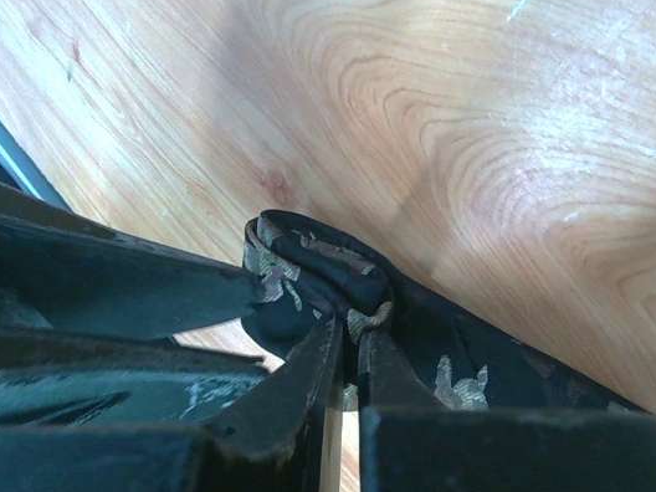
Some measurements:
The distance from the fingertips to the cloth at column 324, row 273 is 1.7 centimetres.
